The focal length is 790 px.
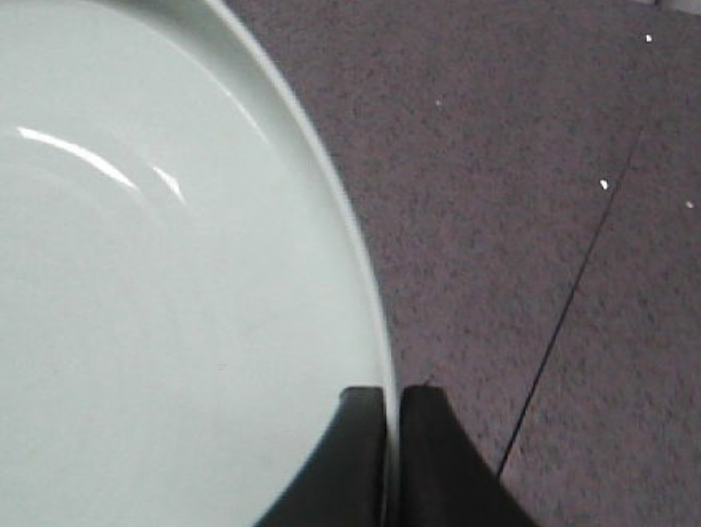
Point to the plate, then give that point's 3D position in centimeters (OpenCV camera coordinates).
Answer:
(79, 321), at (-5.3, 1.1, 15.9)

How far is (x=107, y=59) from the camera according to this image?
0.161 m

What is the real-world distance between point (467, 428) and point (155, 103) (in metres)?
0.333

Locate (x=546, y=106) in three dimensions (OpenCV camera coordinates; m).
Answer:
(0.158, -0.127, 0.627)

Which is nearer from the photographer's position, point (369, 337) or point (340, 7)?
point (369, 337)

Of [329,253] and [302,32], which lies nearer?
[329,253]

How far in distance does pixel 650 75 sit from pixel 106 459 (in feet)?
1.988

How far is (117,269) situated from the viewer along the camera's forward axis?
6.21 inches

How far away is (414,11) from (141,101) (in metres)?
0.606

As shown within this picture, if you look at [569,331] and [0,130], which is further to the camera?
[569,331]

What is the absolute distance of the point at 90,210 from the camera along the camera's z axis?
0.159 m

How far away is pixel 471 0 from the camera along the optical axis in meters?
0.729

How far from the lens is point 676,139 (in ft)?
1.957

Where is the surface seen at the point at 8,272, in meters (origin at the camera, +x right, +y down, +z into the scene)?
(-0.068, 0.002, 0.163)

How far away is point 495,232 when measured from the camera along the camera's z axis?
0.542 m

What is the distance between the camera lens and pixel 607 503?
415mm

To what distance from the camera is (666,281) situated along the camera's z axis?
507mm

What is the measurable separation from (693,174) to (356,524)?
559 millimetres
